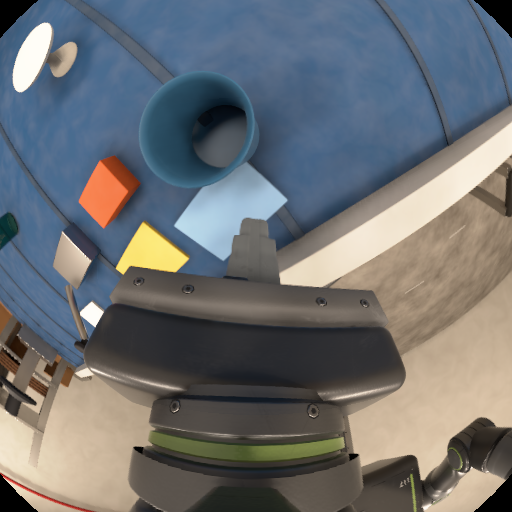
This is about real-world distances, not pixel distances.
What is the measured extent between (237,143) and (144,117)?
4.44 inches

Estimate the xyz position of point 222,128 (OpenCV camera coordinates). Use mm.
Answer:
(-37, -141, 191)

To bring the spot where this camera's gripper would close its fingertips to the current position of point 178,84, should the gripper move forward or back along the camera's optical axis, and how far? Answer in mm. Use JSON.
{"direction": "back", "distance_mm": 64}

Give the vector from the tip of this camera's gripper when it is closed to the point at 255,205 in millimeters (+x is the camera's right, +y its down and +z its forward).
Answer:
(1, -41, 84)

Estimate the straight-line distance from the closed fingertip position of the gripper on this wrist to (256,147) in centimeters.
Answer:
9.9

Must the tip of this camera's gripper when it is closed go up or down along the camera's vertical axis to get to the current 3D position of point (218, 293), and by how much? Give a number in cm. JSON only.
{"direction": "down", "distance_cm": 3.5}

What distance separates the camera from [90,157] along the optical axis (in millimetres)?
198

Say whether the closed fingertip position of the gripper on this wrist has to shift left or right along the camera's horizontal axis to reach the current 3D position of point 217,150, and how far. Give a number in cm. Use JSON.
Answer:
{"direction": "left", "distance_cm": 4.1}

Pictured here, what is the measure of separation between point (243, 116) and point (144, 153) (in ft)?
0.393

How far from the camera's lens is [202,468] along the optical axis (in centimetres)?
2.2

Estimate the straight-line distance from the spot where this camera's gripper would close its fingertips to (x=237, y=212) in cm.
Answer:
9.8

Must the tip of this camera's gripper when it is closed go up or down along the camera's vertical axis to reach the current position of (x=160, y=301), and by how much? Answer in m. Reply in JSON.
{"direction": "down", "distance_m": 0.037}

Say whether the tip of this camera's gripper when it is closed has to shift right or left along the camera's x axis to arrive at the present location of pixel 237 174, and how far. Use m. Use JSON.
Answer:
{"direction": "left", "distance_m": 0.020}

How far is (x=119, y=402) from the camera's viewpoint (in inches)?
103.73

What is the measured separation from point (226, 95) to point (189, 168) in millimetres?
75

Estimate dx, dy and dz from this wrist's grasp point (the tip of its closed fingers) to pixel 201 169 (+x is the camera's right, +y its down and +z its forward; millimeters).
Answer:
(-51, -63, 19)

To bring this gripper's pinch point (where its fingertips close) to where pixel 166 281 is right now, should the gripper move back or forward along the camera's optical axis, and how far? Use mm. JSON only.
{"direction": "back", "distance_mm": 91}

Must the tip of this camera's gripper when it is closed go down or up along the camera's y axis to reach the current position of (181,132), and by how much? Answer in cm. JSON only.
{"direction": "up", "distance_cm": 10.3}

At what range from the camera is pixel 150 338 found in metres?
0.051

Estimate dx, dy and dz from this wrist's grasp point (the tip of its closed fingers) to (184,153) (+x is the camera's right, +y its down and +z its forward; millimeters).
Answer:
(-70, -82, 15)
